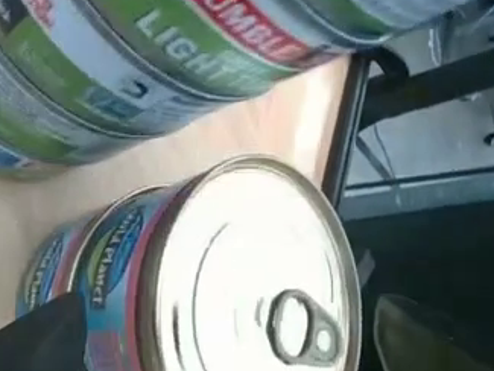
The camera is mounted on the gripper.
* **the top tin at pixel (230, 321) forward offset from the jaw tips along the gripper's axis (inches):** 0.5
